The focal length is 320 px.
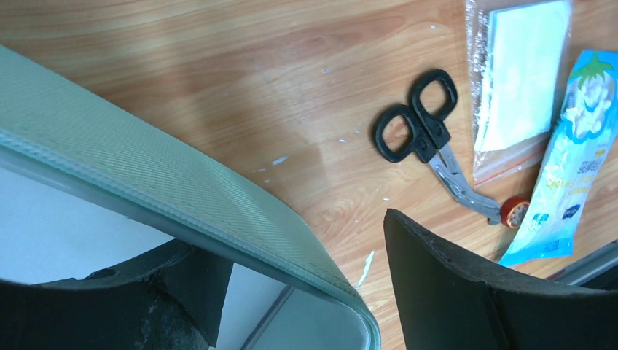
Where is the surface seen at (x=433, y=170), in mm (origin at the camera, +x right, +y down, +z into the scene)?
(80, -5, 210)

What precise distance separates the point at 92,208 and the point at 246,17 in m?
0.116

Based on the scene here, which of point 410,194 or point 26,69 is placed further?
point 410,194

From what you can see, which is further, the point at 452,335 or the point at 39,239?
the point at 39,239

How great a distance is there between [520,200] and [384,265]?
0.403 feet

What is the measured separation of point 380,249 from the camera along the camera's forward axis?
0.730ft

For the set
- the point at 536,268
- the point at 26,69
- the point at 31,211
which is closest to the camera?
the point at 26,69

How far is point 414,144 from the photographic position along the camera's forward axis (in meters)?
0.196

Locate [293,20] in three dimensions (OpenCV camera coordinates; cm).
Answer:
(-1.0, -7.6, 15.2)

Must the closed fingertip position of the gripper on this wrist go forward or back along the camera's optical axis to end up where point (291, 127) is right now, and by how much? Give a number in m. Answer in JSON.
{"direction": "forward", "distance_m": 0.021}

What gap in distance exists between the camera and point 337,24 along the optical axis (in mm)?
160

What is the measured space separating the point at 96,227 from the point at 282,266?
110 mm

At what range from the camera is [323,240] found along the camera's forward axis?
7.97 inches

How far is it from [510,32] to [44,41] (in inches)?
9.29

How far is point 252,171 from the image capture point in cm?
17.1

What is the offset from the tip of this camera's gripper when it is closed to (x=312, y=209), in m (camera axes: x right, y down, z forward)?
(0.000, 0.002, 0.043)

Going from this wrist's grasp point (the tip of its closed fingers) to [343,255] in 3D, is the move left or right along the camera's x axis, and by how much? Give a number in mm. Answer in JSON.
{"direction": "right", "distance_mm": 21}

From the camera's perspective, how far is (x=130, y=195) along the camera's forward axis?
7.9 cm

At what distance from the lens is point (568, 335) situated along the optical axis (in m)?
0.048

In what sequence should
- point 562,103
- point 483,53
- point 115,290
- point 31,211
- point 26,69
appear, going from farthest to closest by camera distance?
point 562,103, point 483,53, point 31,211, point 26,69, point 115,290

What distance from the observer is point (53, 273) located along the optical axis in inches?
6.05

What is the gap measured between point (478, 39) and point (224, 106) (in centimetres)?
15.3

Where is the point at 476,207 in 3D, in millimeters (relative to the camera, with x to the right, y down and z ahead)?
(122, 22, 236)

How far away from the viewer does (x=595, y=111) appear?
227 millimetres

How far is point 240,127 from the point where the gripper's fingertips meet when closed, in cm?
5.8

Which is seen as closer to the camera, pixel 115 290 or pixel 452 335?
pixel 115 290

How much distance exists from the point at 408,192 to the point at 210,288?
5.81 inches
